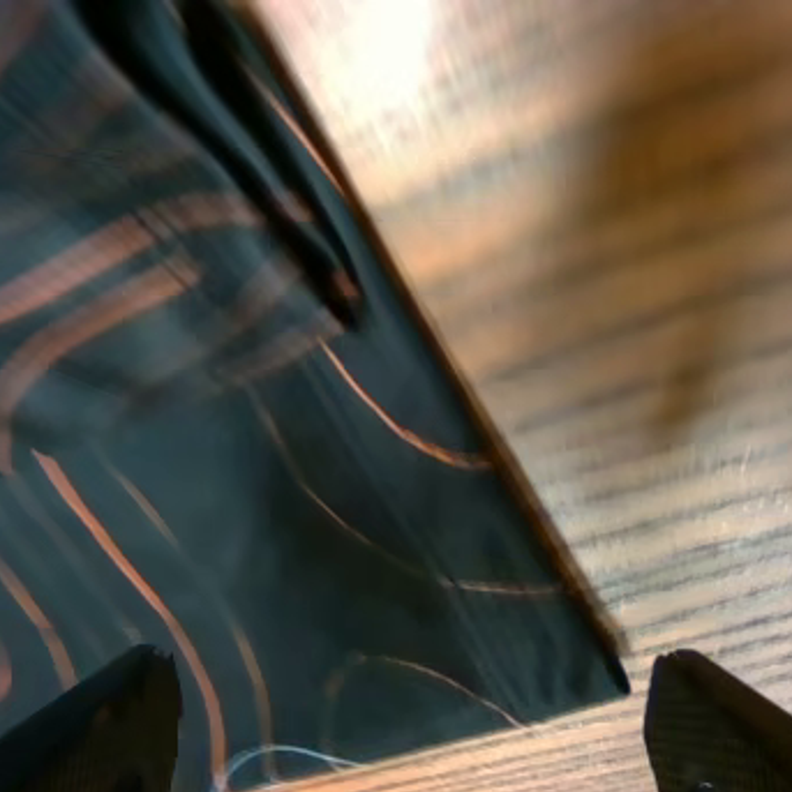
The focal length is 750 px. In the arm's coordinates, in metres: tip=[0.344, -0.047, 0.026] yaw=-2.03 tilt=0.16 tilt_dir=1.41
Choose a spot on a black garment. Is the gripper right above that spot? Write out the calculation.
Black garment: at (77, 428)
Where the gripper would land: (442, 532)
Gap right in the image ≈ -0.063 m
Gap up in the image ≈ 0.013 m
Image right, in the arm's axes = (cos(yaw), sin(yaw)) = (cos(-2.03), sin(-2.03)) = (-0.443, -0.896)
Image up, in the arm's axes = (-sin(yaw), cos(yaw)) = (0.896, -0.443)
Move = gap right × image right + gap up × image up = -0.063 × (-0.443, -0.896) + 0.013 × (0.896, -0.443) = (0.040, 0.051) m
New position = tip + move = (0.344, -0.047) + (0.040, 0.051) = (0.384, 0.004) m
Length of the move = √(0.040² + 0.051²) = 0.065 m
Lined up (within 0.02 m)? 0.065 ≥ 0.02, so no
